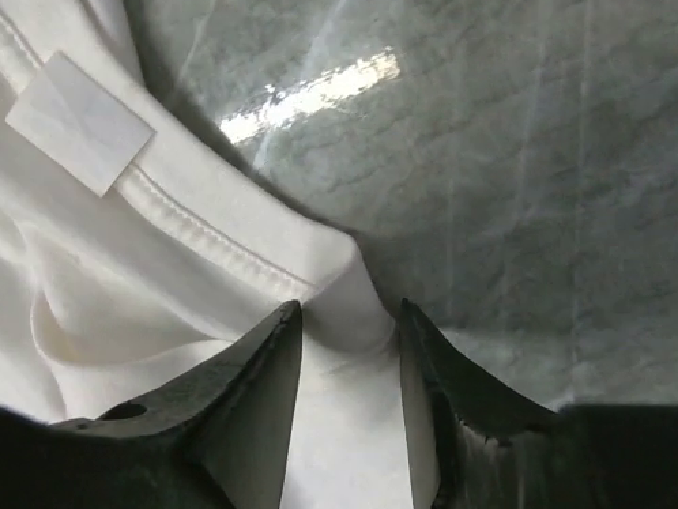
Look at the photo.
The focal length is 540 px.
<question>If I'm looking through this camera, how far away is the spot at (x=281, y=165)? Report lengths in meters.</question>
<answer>0.147 meters.</answer>
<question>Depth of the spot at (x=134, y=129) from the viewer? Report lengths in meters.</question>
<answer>0.150 meters.</answer>
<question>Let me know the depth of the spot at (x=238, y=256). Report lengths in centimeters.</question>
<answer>16.1 centimeters.</answer>
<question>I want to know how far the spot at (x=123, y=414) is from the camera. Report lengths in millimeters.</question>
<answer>76 millimeters.</answer>
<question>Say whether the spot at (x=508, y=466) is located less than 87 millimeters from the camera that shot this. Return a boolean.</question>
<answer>True</answer>
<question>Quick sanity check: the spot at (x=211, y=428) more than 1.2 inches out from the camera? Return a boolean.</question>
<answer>True</answer>
